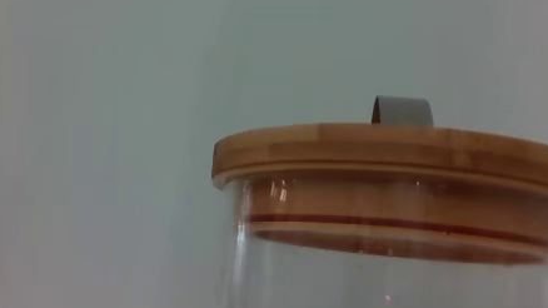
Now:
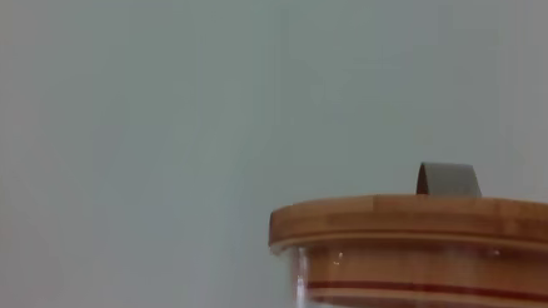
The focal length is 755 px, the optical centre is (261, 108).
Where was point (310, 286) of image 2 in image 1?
[253, 220]
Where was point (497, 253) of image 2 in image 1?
[446, 186]
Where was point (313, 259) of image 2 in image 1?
[256, 192]
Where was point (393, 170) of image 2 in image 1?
[351, 110]
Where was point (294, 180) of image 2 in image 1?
[250, 119]
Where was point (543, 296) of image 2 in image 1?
[493, 232]
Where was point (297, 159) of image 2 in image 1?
[253, 97]
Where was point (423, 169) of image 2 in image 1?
[377, 102]
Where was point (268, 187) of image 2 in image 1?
[223, 125]
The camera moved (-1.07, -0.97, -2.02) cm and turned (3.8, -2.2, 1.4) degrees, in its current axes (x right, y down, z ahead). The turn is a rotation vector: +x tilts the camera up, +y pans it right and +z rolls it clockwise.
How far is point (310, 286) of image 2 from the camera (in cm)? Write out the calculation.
Same point in image 1: (253, 220)
Lens distortion: small
Without the rotation = (253, 220) rotated by (-3.8, 2.2, -1.4) degrees = (285, 272)
Shift in x = 285 - 310 = -25 px
Pixels from centre = 285 - 261 = 24 px
Depth = (focal length * move right - pixels from centre * move ahead) / shift = (755 * (-1.07) - 24 * (-2.02)) / (-25) = (-807.85 - (-48.48)) / (-25) = -759.37 / (-25) = 30.4 cm
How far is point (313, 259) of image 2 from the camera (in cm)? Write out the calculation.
Same point in image 1: (256, 192)
Lens distortion: small
Without the rotation = (256, 192) rotated by (-3.8, 2.2, -1.4) degrees = (288, 243)
Shift in x = 288 - 313 = -25 px
Pixels from centre = 288 - 261 = 27 px
Depth = (focal length * move right - pixels from centre * move ahead) / shift = (755 * (-1.07) - 27 * (-2.02)) / (-25) = (-807.85 - (-54.54)) / (-25) = -753.31 / (-25) = 30.1 cm
